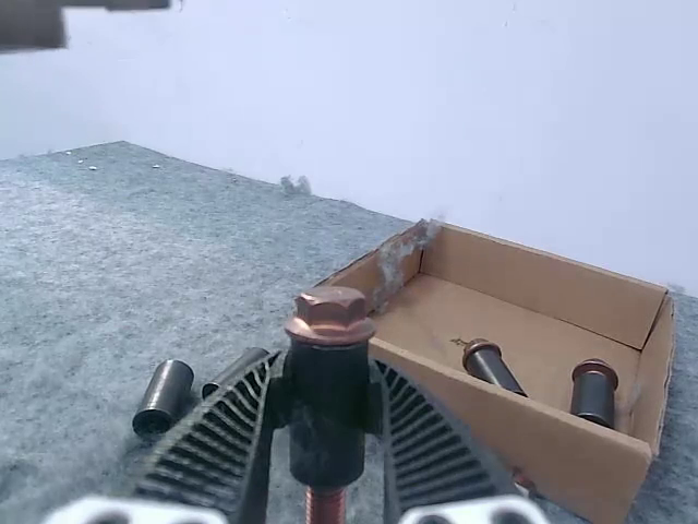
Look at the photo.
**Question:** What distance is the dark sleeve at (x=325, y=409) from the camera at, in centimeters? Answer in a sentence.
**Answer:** Relative to the camera, the dark sleeve at (x=325, y=409) sits at a depth of 10.9 centimeters.

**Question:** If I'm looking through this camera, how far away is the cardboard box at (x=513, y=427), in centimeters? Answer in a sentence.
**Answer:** The range from the camera to the cardboard box at (x=513, y=427) is 19.6 centimeters.

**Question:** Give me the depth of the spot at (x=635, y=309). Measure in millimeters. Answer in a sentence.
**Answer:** The camera is separated from the spot at (x=635, y=309) by 307 millimeters.

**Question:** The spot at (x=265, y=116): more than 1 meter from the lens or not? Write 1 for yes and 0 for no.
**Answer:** 0

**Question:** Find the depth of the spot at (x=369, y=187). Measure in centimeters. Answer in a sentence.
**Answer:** The range from the camera to the spot at (x=369, y=187) is 49.7 centimeters.

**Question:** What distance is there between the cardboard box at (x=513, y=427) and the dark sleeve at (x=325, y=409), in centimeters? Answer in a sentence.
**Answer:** The estimated distance from the dark sleeve at (x=325, y=409) to the cardboard box at (x=513, y=427) is 11.7 centimeters.

